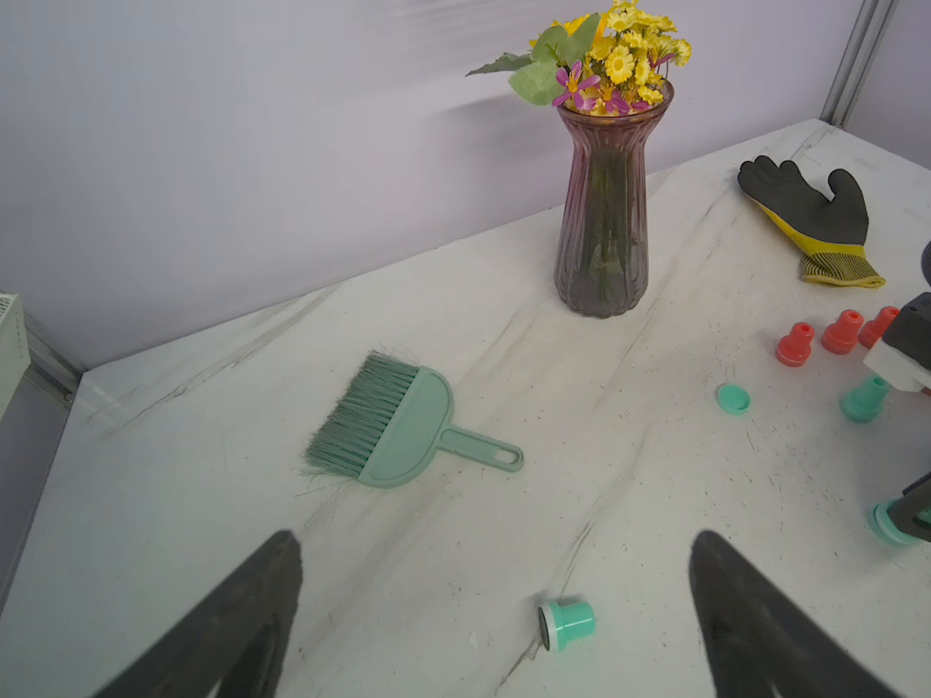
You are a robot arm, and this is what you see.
Operator: Suppose something hits the vase seen at (604, 263) on the side next to the green brush seen at (385, 430). Does the vase seen at (604, 263) move left or right in the image?
1. right 2. left
Robot: 1. right
Operator: When swapping the green brush seen at (385, 430) and the vase seen at (604, 263), which object travels toward the left of the frame: the vase seen at (604, 263) or the green brush seen at (385, 430)?
1. the vase 2. the green brush
Robot: 1. the vase
Operator: With y growing downward, would a filter keeping objects whose y is greater than the y of the green brush seen at (385, 430) keep the vase seen at (604, 263)?
1. yes 2. no
Robot: 2. no
Operator: If the photo is cropped starting at the upper edge, would the green brush seen at (385, 430) be removed before the vase seen at (604, 263)?
1. yes 2. no
Robot: 2. no
